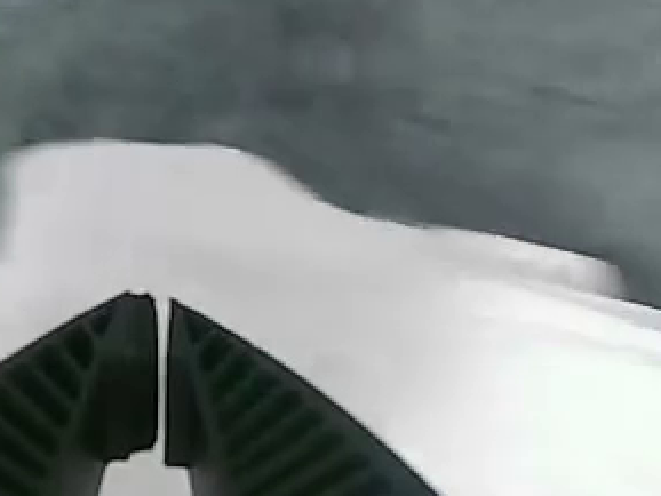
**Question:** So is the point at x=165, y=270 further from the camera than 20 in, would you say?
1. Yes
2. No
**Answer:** 2

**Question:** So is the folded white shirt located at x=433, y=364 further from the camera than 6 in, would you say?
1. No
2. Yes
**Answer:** 2

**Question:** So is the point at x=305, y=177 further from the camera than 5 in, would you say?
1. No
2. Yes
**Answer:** 2

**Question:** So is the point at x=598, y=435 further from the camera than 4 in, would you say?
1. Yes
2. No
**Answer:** 1

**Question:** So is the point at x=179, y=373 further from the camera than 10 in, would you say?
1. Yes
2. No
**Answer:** 2

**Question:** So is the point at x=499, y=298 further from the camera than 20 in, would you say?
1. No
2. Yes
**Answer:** 1

